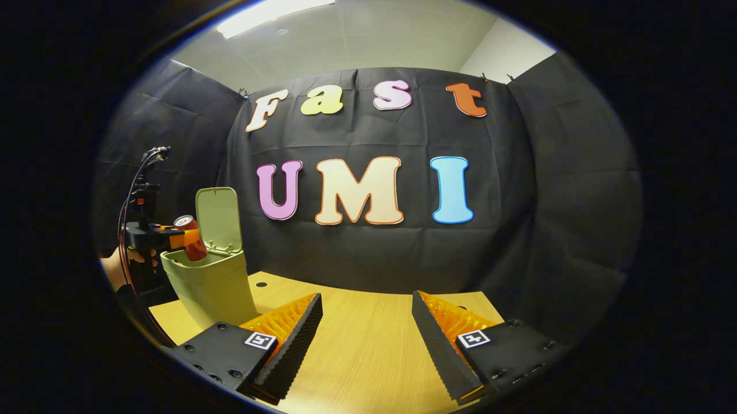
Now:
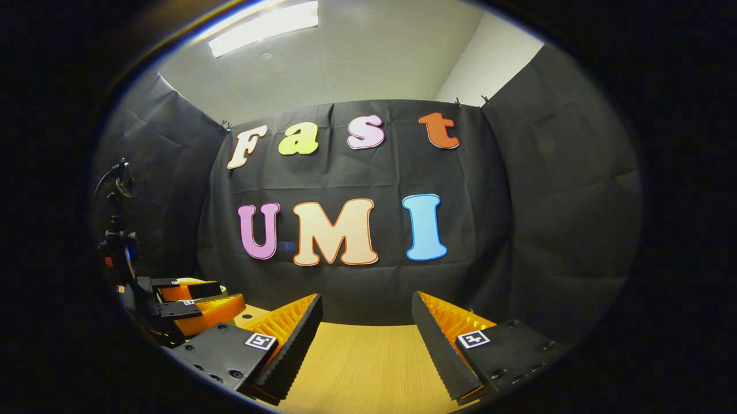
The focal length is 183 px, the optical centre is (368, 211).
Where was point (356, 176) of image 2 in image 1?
[383, 135]
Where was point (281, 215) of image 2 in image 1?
[303, 173]
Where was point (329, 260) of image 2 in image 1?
[353, 218]
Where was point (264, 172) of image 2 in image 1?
[285, 131]
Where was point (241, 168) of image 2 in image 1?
[260, 129]
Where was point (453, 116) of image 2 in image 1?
[480, 88]
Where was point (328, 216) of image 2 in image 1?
[353, 173]
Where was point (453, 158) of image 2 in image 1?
[481, 126]
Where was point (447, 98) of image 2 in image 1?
[473, 72]
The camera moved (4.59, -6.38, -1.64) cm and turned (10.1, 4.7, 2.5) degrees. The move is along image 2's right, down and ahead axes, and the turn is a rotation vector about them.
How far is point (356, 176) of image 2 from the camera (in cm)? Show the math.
Match in image 1: (383, 135)
Lens distortion: too large to triangulate
Estimated depth ≈ 81.3 cm
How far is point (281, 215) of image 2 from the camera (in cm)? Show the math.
Match in image 1: (303, 173)
Lens distortion: too large to triangulate
Estimated depth ≈ 79.1 cm
